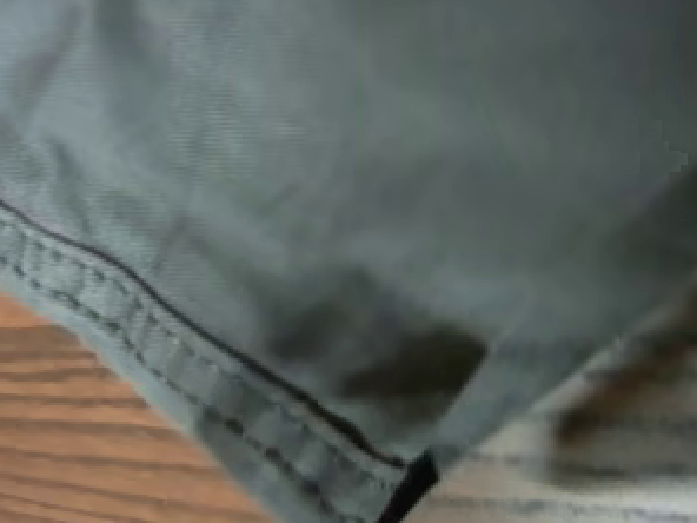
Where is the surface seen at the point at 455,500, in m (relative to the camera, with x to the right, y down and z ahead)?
(0.016, 0.036, 0.113)

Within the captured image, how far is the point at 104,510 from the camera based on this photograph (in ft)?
0.524

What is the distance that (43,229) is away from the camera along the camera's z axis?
0.348 ft

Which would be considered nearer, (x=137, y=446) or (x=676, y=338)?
(x=676, y=338)

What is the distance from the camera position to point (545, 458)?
0.333 feet

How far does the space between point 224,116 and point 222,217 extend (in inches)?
0.52

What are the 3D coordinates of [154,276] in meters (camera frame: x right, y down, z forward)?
(-0.026, 0.002, 0.103)

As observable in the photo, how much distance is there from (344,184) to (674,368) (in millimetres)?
42

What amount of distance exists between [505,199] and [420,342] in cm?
2.2

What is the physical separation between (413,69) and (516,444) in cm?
5.3

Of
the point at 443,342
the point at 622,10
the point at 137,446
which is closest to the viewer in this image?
the point at 622,10

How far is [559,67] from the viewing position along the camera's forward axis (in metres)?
0.071

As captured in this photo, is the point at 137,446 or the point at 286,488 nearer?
the point at 286,488

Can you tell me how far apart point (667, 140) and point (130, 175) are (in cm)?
6.2

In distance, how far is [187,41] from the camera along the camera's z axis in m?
0.084

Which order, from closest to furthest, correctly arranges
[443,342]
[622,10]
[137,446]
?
1. [622,10]
2. [443,342]
3. [137,446]

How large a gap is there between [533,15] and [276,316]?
4.8cm

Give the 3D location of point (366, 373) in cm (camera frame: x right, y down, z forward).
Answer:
(0.2, 1.4, 9.7)

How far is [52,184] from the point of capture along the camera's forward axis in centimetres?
10.3

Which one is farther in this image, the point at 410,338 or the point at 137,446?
the point at 137,446

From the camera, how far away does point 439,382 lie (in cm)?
9.4

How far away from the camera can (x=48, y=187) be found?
103 millimetres

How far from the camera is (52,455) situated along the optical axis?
157 mm
